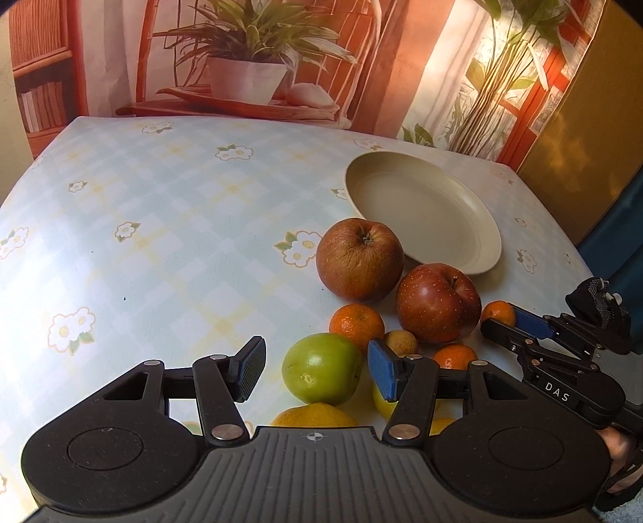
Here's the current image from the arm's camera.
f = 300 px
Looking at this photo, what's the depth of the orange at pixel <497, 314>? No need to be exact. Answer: 23 centimeters
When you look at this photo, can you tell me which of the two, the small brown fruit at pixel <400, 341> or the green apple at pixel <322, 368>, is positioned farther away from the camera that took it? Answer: the small brown fruit
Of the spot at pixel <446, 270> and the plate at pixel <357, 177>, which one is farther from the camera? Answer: the plate at pixel <357, 177>
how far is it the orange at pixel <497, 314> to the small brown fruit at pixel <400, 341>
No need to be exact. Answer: 11 centimeters
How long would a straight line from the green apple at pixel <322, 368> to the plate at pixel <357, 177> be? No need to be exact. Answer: 23 centimeters
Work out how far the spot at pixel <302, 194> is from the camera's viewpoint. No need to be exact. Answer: 31 centimeters
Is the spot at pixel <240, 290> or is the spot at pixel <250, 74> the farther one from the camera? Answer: the spot at pixel <250, 74>
